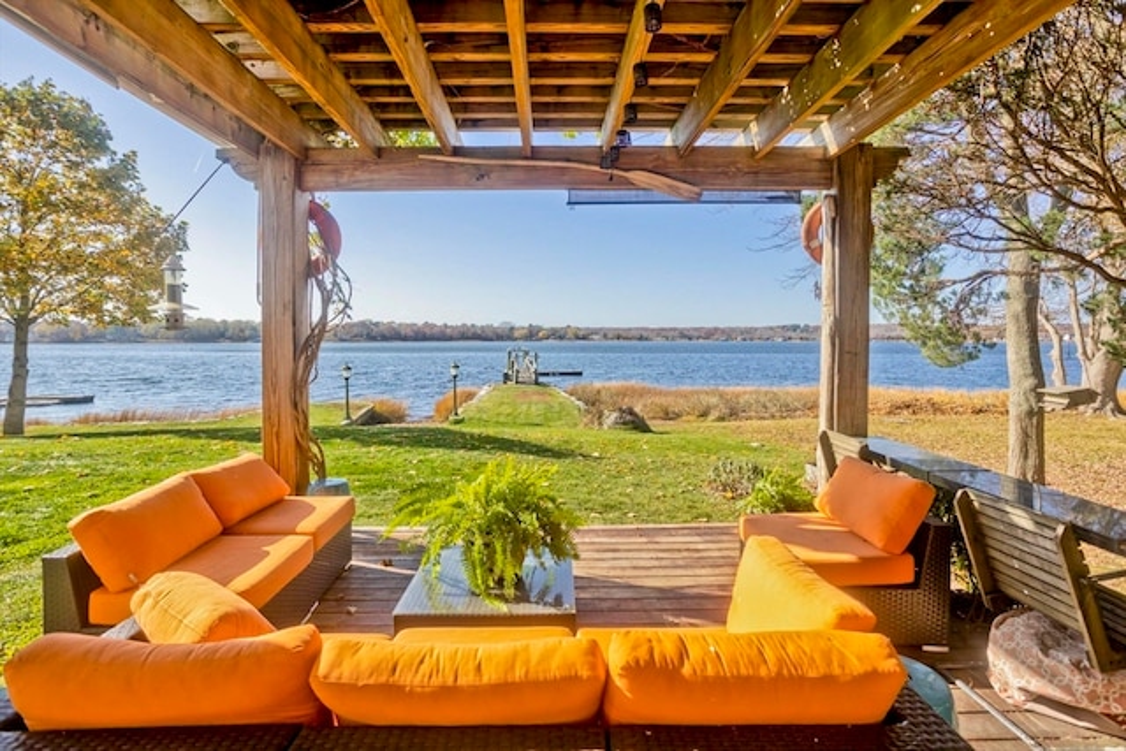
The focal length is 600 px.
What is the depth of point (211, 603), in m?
1.49
